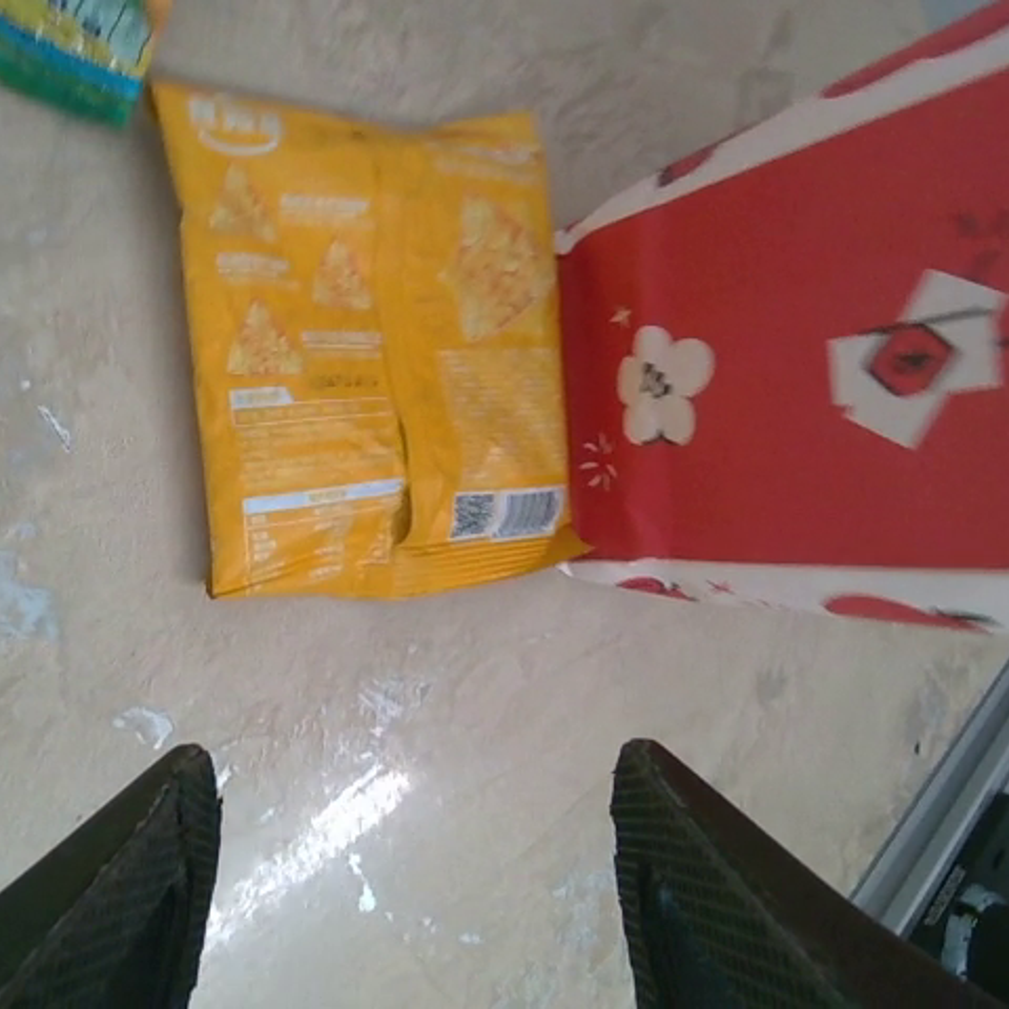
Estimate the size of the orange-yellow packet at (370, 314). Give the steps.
True size ≈ 13.7 cm
Edges: (347, 121), (405, 596)
Apparent size = √((405 − 347)² + (596 − 121)²) = 479 px
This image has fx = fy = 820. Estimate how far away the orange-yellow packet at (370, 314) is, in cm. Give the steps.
Distance from the camera = focal length × true size ÷ apparent size = 820 × 13.7 ÷ 479 = 23.5 cm
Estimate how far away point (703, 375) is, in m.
0.233
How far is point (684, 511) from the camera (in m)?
0.244
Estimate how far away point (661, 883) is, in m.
0.080
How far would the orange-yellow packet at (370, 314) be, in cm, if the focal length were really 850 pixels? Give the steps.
Distance from the camera = focal length × true size ÷ apparent size = 850 × 13.7 ÷ 479 = 24.3 cm
